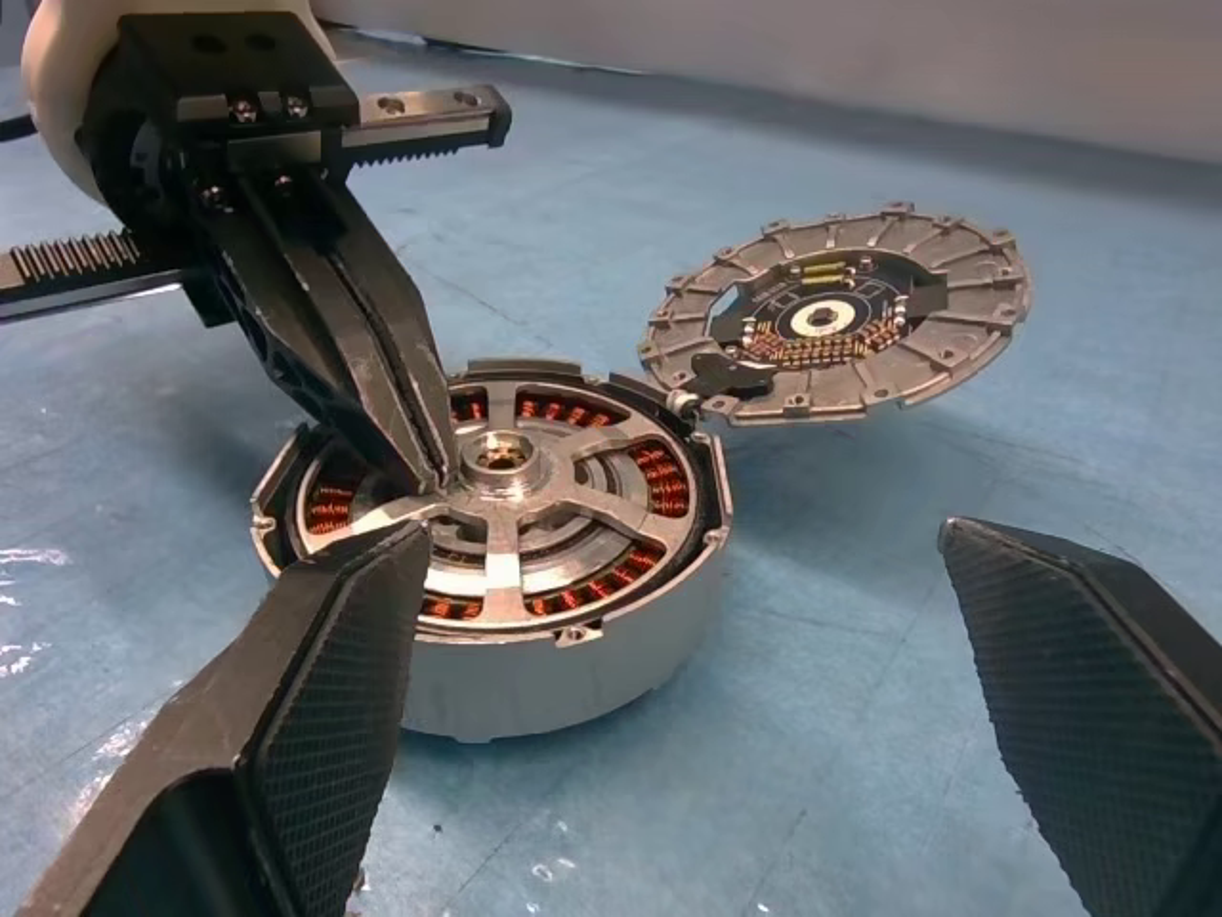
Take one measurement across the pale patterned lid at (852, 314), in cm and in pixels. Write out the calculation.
Actual size ≈ 9.3 cm
Edges: (640, 346), (1028, 289)
Size in pixels = sqrt((1028 - 640)^2 + (346 - 289)^2) = 392 px
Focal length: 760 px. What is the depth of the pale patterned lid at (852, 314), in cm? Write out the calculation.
Depth = focal length * actual size / size in pixels = 760 * 9.3 / 392 = 18.0 cm
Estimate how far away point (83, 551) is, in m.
0.183
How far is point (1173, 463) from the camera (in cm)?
21.2
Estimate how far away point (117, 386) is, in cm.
24.4
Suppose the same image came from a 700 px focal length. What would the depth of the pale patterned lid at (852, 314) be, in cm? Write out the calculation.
Depth = focal length * actual size / size in pixels = 700 * 9.3 / 392 = 16.6 cm
